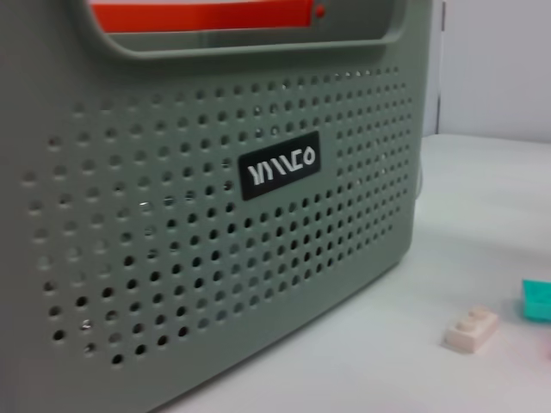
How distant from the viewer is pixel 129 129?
196 mm

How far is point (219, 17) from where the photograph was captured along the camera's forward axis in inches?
19.36

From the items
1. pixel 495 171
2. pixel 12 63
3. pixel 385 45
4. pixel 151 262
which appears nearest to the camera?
pixel 12 63

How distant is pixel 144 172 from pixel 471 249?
29.7cm

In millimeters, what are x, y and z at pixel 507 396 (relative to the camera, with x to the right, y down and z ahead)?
(111, 87, 248)

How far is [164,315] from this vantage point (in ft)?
0.746

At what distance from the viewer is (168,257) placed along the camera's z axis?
0.221 m

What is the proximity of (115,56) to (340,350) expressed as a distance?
0.191 m

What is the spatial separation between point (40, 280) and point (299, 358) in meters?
0.146

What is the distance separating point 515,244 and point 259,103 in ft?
0.920

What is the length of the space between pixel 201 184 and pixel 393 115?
0.505ft

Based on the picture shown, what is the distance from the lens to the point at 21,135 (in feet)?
0.562

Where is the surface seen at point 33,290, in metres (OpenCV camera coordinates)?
(-0.083, 0.028, 0.186)

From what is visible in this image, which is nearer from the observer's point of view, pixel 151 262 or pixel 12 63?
pixel 12 63

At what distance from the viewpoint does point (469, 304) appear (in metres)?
0.331

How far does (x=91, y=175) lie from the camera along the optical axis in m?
0.191

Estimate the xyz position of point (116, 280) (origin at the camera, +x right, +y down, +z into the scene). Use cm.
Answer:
(-6.1, 2.8, 20.8)

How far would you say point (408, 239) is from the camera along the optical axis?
38.1cm

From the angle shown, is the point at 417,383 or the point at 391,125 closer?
the point at 417,383

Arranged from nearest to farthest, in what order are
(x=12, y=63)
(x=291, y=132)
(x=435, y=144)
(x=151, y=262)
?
(x=12, y=63), (x=151, y=262), (x=291, y=132), (x=435, y=144)

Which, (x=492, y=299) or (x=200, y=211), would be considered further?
(x=492, y=299)

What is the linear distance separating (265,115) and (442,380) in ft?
0.512

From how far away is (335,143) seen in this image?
284 millimetres
